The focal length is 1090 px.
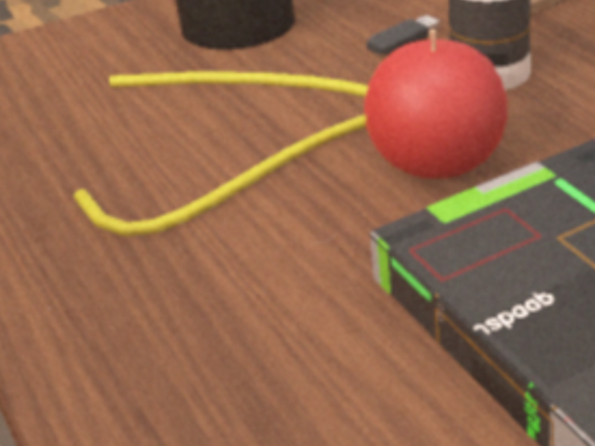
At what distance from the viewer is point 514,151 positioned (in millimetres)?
571

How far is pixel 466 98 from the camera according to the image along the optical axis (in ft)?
1.687

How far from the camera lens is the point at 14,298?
518mm

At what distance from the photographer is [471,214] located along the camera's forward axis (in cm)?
48.5

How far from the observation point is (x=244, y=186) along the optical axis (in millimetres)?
566

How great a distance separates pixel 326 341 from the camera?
46.9 centimetres

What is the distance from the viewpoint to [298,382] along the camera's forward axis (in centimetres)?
45.1

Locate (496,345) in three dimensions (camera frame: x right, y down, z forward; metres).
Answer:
(0.076, 0.047, 0.415)

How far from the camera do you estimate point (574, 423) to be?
37.9cm

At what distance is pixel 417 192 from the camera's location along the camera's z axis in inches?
21.65
